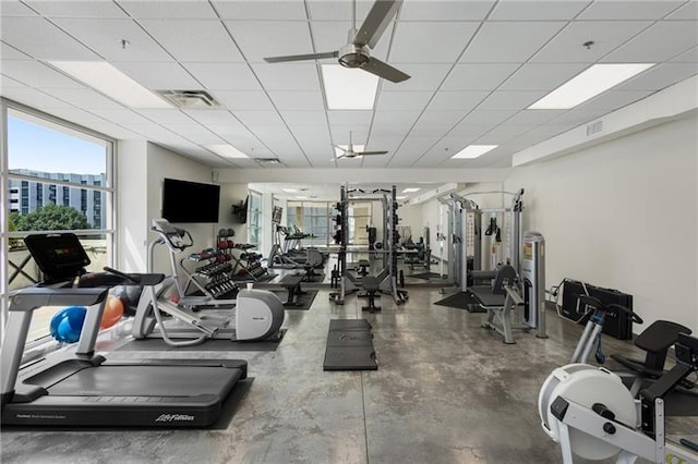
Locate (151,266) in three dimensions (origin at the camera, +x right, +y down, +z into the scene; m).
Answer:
(-2.34, 0.41, 3.85)

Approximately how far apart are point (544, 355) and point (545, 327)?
0.96 m

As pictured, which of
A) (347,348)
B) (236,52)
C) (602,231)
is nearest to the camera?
(236,52)

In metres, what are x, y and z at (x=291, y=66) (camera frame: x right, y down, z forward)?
(-0.49, -1.42, 2.80)

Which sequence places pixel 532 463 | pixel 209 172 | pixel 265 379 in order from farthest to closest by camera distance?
pixel 209 172
pixel 265 379
pixel 532 463

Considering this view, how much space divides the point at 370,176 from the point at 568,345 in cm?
498

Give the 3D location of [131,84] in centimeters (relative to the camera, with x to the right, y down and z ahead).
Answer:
(-217, -147, 325)

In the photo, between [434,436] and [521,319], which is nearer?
[434,436]

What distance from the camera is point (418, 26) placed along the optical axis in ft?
7.32

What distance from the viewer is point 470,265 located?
734 cm

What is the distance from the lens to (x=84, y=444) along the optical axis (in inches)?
87.0

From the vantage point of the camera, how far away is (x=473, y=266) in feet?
24.4

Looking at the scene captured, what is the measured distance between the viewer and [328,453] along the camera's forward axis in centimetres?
214

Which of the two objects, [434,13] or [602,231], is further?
[602,231]

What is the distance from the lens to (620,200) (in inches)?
171

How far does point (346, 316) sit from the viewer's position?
5242 millimetres

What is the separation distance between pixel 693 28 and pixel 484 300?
3152mm

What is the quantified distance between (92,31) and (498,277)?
15.7ft

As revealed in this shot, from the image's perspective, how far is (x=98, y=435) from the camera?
231cm

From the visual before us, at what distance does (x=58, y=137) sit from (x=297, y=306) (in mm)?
4141

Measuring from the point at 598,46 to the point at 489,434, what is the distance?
302 centimetres

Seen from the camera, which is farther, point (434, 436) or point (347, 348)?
point (347, 348)

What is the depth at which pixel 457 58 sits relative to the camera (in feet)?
8.71
